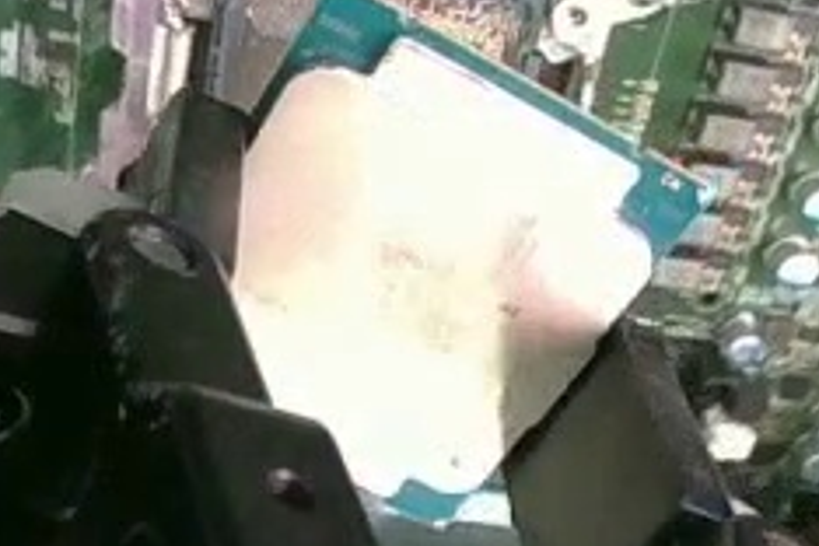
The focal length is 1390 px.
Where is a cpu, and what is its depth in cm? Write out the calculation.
Position in the image: (428, 264)
Endpoints: (243, 160), (580, 366)
Span in the image = √((580 − 243)² + (366 − 160)²) = 395 px
Physical span ≈ 4.3 cm
Distance from the camera = focal length × physical span / span in the image = 1390 × 4.3 / 395 = 15.1 cm
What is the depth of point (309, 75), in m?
0.135
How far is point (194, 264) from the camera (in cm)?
11.8
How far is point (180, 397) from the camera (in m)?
0.091
